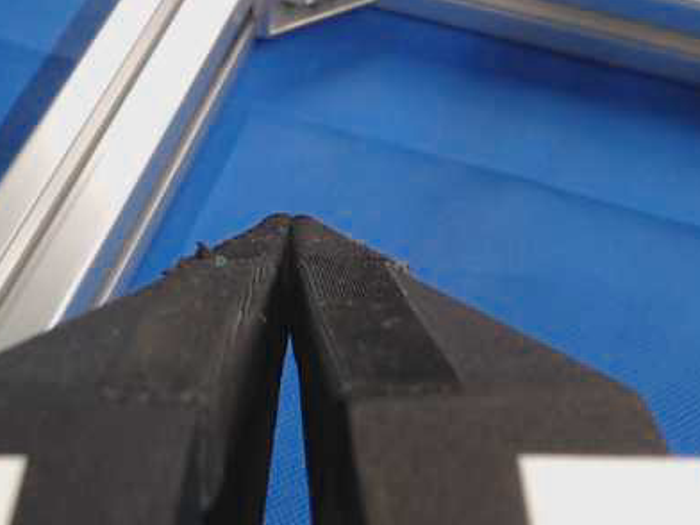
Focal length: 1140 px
In terms of depth, which comes first from the camera: the spot at pixel <690, 283> or the spot at pixel <461, 331>?
=> The spot at pixel <461, 331>
Camera-to-spot at pixel <558, 109> range? Roughly is fine.
=> About 303 millimeters
The spot at pixel <104, 391> — depth? Roughly is fine.
=> About 79 millimeters
What's the distance to the spot at pixel <100, 465> from the camera position? Roughly is fine.
=> About 69 millimeters
What distance separates the spot at pixel <331, 170> from the spot at pixel <104, 391>? Roughly is fine.
=> About 206 millimeters
Tell me how far into the scene the spot at pixel <393, 209> sits, measured from the camera. Roughly is fine.
=> About 277 millimeters
